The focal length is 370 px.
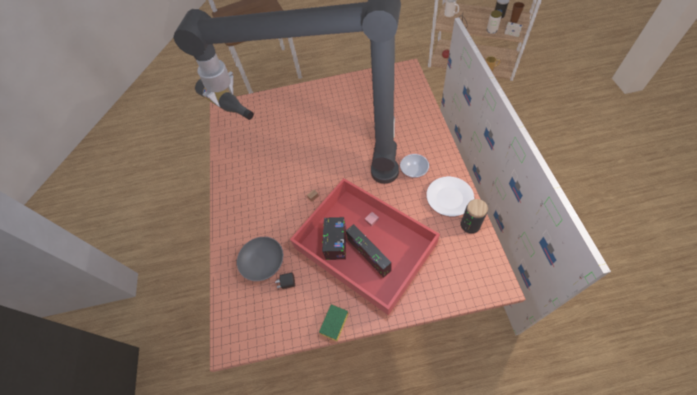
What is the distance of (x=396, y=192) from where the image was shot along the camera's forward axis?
4.629ft

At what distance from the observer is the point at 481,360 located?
5.596ft

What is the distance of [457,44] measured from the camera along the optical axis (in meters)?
1.688

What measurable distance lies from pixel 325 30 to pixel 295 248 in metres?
0.730

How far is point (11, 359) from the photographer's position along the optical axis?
1.202 meters

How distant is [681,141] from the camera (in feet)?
7.224

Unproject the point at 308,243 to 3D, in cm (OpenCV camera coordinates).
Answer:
(-14.2, 16.2, 133.3)

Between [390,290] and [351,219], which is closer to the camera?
[390,290]

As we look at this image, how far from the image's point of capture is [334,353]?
1.779 meters

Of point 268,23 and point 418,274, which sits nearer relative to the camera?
point 268,23

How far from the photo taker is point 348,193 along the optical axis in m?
1.424

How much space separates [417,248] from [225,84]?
2.685 ft

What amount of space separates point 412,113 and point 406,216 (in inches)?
21.31

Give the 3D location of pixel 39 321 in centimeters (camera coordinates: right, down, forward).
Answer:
(-110.3, 44.1, 133.5)

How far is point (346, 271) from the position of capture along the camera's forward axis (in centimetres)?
126.6

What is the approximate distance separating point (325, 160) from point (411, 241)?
487 mm

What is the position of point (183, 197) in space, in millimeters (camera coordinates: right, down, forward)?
(-1025, 3, 2330)

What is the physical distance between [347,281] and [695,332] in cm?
167.0

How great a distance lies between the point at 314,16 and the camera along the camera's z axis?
0.907m

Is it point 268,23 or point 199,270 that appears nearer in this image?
point 268,23

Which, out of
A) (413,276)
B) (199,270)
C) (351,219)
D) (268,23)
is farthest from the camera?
(199,270)

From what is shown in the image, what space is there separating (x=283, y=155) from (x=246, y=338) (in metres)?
0.721

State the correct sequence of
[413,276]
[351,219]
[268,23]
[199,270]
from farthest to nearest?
[199,270]
[351,219]
[413,276]
[268,23]
